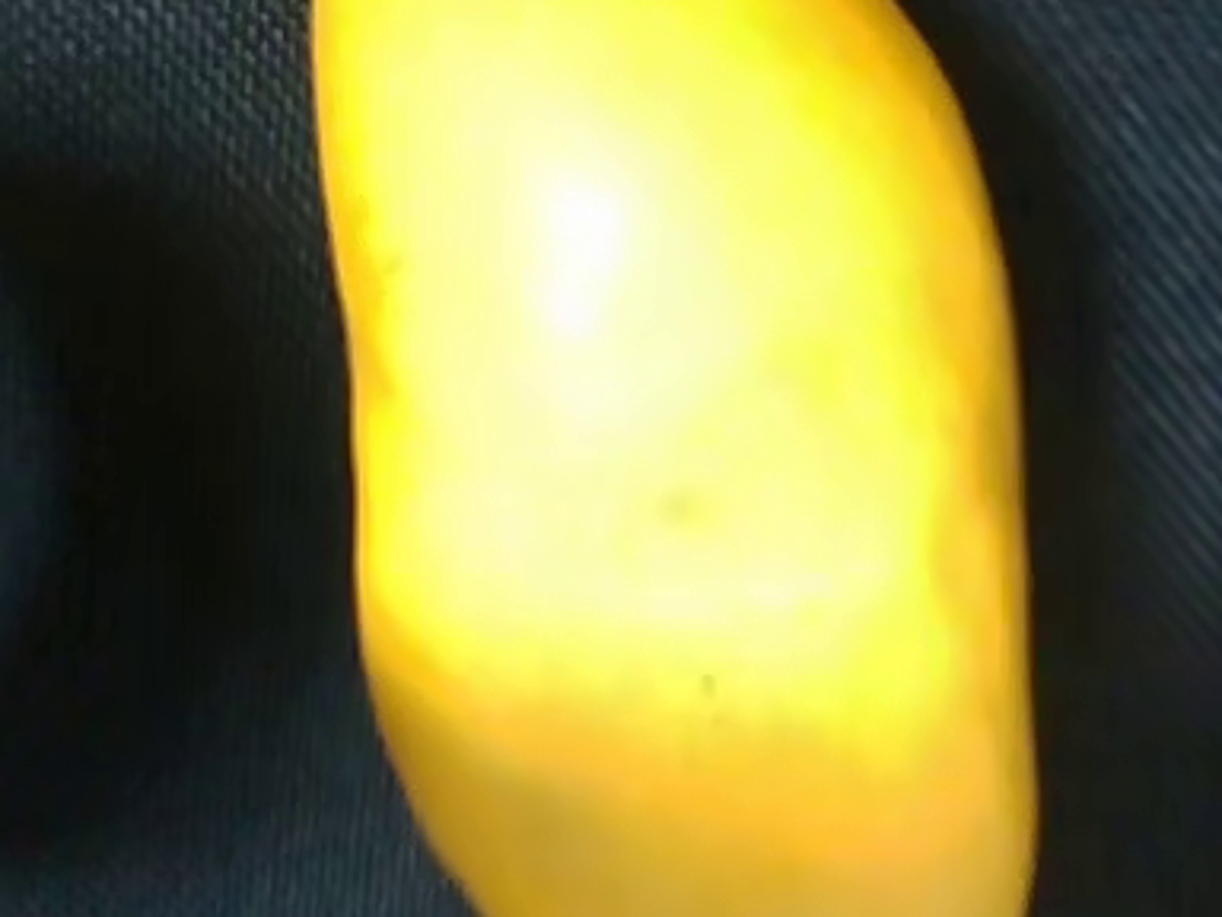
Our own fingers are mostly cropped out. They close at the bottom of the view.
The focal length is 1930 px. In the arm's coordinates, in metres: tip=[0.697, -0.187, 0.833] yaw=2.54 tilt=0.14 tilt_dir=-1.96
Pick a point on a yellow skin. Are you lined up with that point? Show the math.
Yellow skin: at (666, 259)
Going straight down, the gripper lands at: (557, 653)
Offset right in the image: about 0.008 m
Offset up in the image: about 0.034 m
Image right, in the arm's axes = (cos(yaw), sin(yaw)) = (cos(2.54), sin(2.54)) = (-0.824, 0.566)
Image up, in the arm's axes = (-sin(yaw), cos(yaw)) = (-0.566, -0.824)
Move = offset right * image right + offset up * image up = 0.008 * (-0.824, 0.566) + 0.034 * (-0.566, -0.824) = (-0.026, -0.023) m
Goal = tip + move = (0.697, -0.187) + (-0.026, -0.023) = (0.671, -0.210) m
Length of the move = sqrt((-0.026)^2 + (-0.023)^2) = 0.035 m
Lined up (within 0.02 m)? 0.035 >= 0.02, so no
